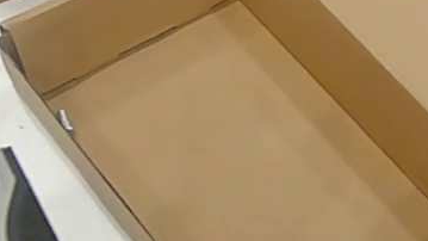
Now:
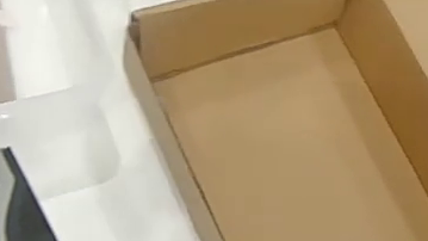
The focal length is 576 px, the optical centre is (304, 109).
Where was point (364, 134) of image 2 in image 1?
[291, 97]
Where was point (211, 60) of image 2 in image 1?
[110, 60]
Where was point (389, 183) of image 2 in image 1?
[329, 140]
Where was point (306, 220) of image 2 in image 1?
[249, 199]
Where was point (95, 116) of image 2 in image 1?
out of view
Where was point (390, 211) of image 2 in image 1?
[337, 169]
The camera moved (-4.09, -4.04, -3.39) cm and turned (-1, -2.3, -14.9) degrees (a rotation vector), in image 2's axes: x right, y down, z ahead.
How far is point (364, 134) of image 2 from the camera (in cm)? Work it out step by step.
Same point in image 1: (291, 97)
Lens distortion: small
With the camera's turn undone = (291, 97) rotated by (1, 2.3, 14.9) degrees = (319, 87)
Shift in y = 87 - 134 = -47 px
Pixels from centre = 87 - 109 = -22 px
Depth = (focal length * move down - pixels from centre * move ahead) / shift = (576 * (-4.04) - (-22) * (-3.39)) / (-47) = (-2327.04 - 74.58) / (-47) = -2401.62 / (-47) = 51.1 cm
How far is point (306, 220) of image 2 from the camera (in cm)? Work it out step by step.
Same point in image 1: (249, 199)
Lens distortion: small
With the camera's turn undone = (249, 199) rotated by (1, 2.3, 14.9) degrees = (252, 174)
Shift in x = 252 - 306 = -54 px
Pixels from centre = 252 - 304 = -52 px
Depth = (focal length * move right - pixels from centre * move ahead) / shift = (576 * (-4.09) - (-52) * (-3.39)) / (-54) = (-2355.84 - 176.28) / (-54) = -2532.12 / (-54) = 46.9 cm
